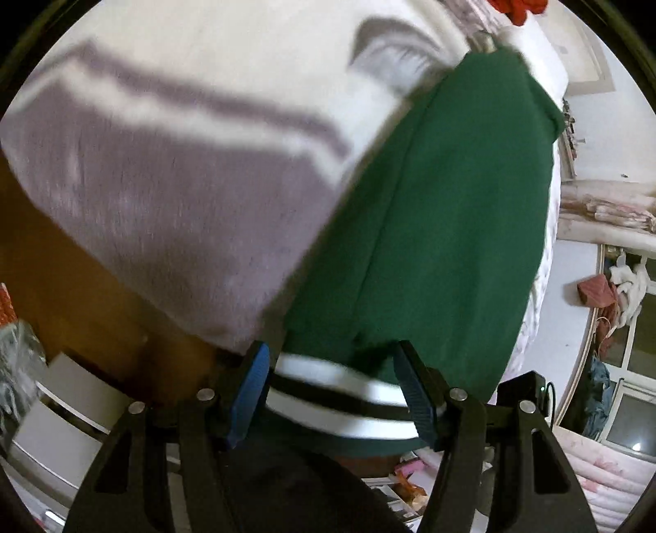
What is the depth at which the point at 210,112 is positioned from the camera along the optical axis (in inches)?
4.28

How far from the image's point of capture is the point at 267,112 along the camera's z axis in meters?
0.12

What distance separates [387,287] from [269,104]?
4.98 inches

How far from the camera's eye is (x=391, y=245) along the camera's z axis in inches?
5.16

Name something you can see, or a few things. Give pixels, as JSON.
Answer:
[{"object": "dark green garment", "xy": [443, 229]}, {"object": "striped hem", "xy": [340, 389]}]

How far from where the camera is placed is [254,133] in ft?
0.40

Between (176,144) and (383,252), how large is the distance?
0.13m

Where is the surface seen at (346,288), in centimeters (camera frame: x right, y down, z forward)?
(1.0, 0.5, 13.1)

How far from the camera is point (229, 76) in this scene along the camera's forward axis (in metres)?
0.10

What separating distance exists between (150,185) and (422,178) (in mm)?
155

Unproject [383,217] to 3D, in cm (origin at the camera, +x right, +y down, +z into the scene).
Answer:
(3.0, -3.4, 12.9)

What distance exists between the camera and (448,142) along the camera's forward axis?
0.13 m

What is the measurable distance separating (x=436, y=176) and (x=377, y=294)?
0.08 meters

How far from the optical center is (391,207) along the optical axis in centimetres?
12.9

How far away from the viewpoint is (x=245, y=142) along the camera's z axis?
0.12m
